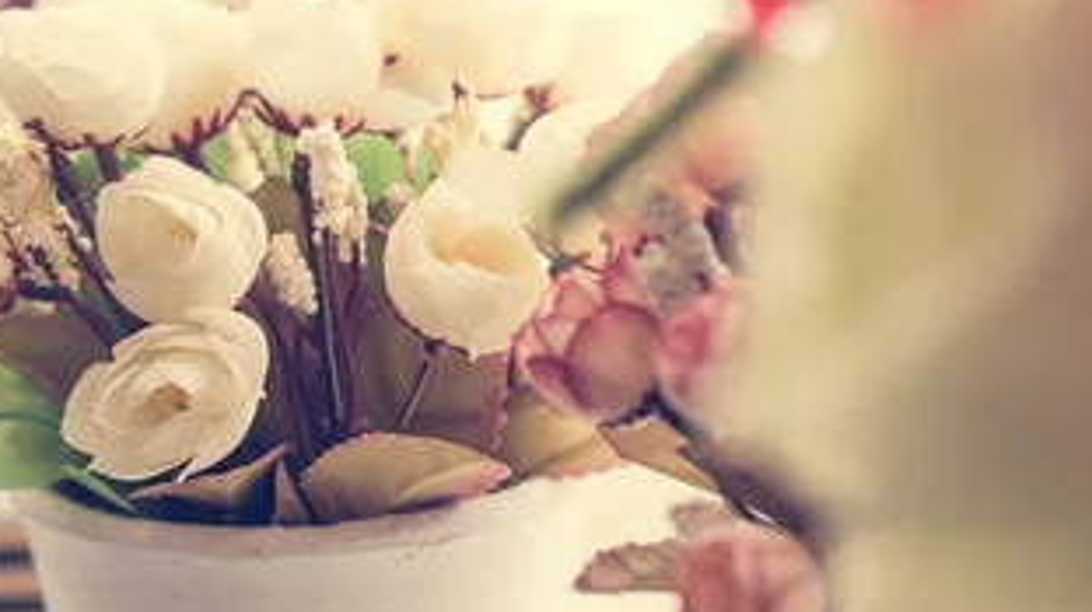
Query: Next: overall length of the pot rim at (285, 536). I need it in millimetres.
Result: 100
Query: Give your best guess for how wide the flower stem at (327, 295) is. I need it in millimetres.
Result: 3
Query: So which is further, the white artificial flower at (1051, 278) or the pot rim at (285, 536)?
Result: pot rim
